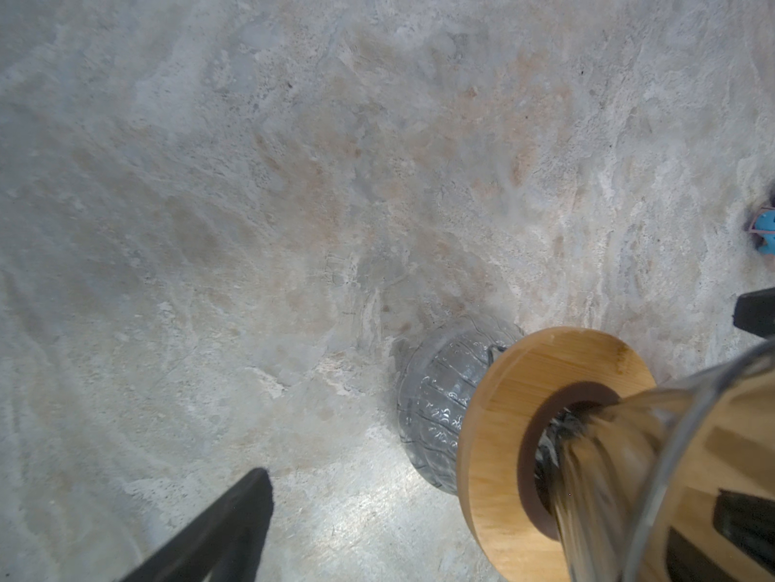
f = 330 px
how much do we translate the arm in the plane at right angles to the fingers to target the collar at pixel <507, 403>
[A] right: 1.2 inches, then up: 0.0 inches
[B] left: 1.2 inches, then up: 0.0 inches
A
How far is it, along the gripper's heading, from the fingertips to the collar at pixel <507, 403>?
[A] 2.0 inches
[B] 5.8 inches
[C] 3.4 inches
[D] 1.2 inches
D
